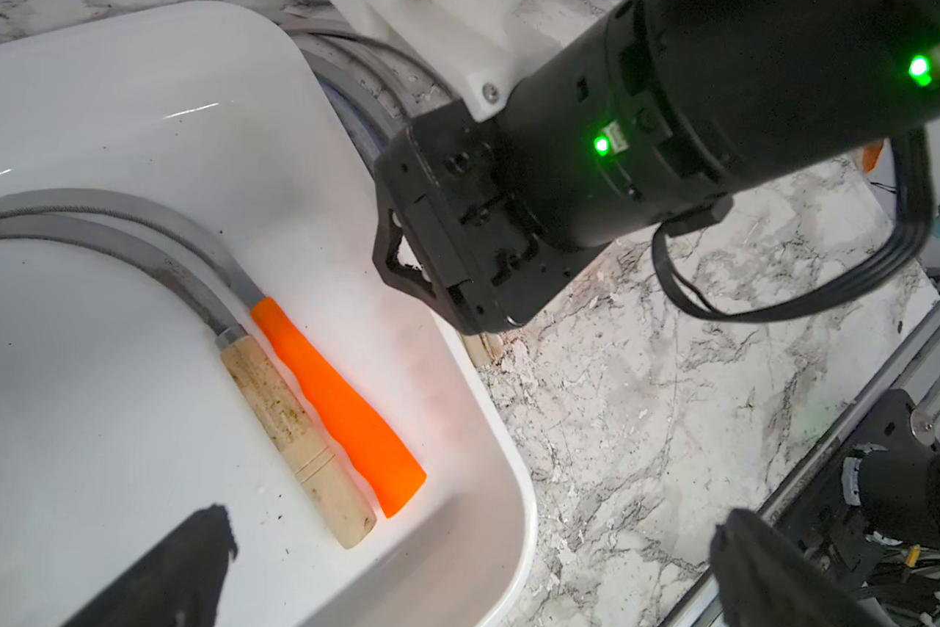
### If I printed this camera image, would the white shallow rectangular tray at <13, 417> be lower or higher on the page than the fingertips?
Higher

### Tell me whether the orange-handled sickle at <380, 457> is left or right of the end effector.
Left

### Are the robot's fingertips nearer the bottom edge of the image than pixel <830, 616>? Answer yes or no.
No

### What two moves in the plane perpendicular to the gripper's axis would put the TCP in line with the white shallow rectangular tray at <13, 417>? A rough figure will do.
Left by 238 mm, then down by 105 mm

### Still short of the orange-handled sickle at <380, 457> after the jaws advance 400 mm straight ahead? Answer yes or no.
No

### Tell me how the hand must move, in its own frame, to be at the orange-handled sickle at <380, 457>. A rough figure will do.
Left by 49 mm, then down by 154 mm, then forward by 152 mm

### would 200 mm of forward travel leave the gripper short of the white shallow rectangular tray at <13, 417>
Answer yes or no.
No

